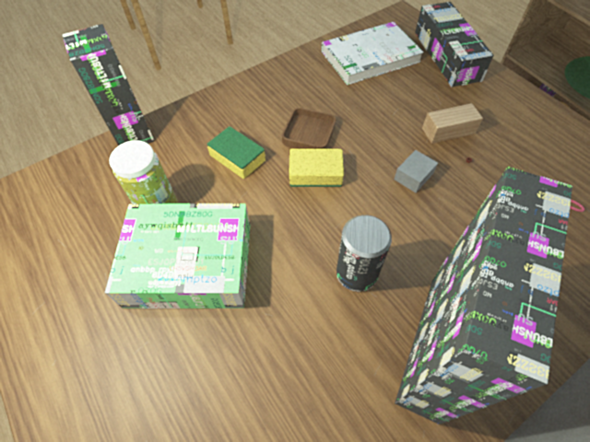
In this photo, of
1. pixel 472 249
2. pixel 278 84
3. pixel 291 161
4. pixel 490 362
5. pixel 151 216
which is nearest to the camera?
pixel 490 362

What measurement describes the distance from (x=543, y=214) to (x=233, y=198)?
48.8 centimetres

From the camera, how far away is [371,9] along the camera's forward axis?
217.4cm

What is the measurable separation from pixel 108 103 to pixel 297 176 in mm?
344

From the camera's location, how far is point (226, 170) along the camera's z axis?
2.480 feet

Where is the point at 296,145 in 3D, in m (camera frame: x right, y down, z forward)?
(0.003, -0.144, 0.775)

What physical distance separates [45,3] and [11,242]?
221.1 cm

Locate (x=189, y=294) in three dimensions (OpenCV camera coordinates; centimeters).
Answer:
(-14.7, 10.2, 56.5)

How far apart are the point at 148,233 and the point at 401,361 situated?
0.412m

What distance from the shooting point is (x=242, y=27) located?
2108 mm

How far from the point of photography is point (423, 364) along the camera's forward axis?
442 mm

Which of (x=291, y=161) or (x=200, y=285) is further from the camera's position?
(x=291, y=161)

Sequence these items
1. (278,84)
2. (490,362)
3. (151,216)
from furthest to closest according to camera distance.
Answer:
(278,84) > (151,216) > (490,362)

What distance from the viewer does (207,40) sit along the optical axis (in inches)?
80.87

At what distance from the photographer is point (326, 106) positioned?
2.767 feet

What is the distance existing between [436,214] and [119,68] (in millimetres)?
577

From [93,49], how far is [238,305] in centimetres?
44.9

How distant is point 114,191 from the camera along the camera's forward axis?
0.734m

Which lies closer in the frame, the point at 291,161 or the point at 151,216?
the point at 151,216

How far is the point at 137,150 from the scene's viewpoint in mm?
601

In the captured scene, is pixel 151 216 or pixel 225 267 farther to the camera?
pixel 151 216

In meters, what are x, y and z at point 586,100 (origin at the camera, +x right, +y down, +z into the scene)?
(1.020, -0.421, 1.418)

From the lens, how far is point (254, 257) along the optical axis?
2.161ft
